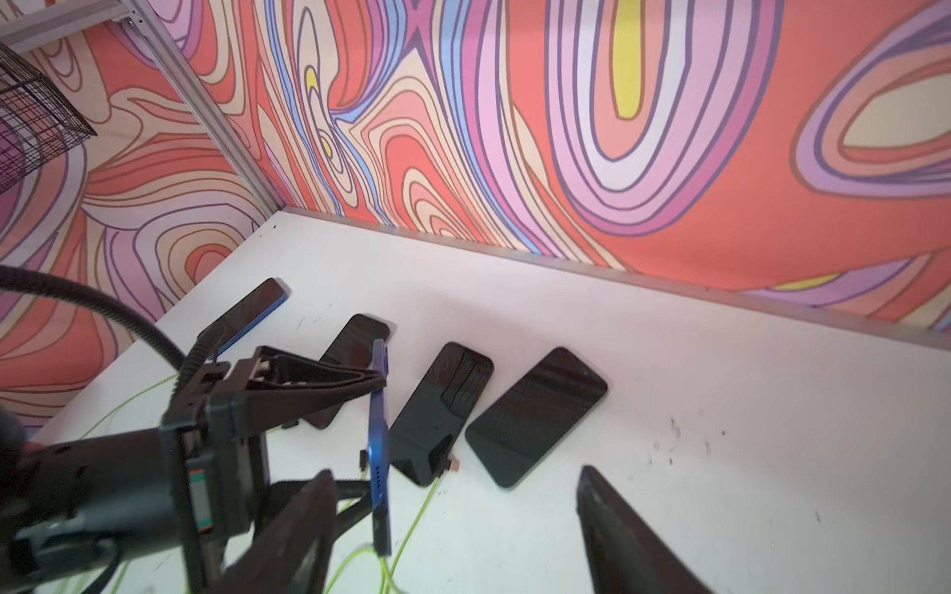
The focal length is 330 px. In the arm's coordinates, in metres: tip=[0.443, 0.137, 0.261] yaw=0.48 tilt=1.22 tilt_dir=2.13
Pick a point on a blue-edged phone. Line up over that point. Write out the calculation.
Blue-edged phone: pixel (380, 465)
Spot straight below the gripper: (519, 580)
Gap right in the picture ~ -0.050 m
Gap up in the picture ~ 0.025 m
Picture right, in the arm's axes = (cos(yaw), sin(yaw)) = (cos(0.48), sin(0.48)) = (0.887, 0.462)
Picture up, in the arm's axes = (-sin(yaw), cos(yaw)) = (-0.462, 0.887)
Move = gap right * picture right + gap up * picture up = -0.050 * (0.887, 0.462) + 0.025 * (-0.462, 0.887) = (-0.056, -0.001) m
New position = tip + move = (0.443, 0.137) + (-0.056, -0.001) = (0.387, 0.136) m
Distance to move = sqrt((-0.056)**2 + (-0.001)**2) = 0.056 m
Lined up already (within 0.02 m)? 0.056 >= 0.02, so no
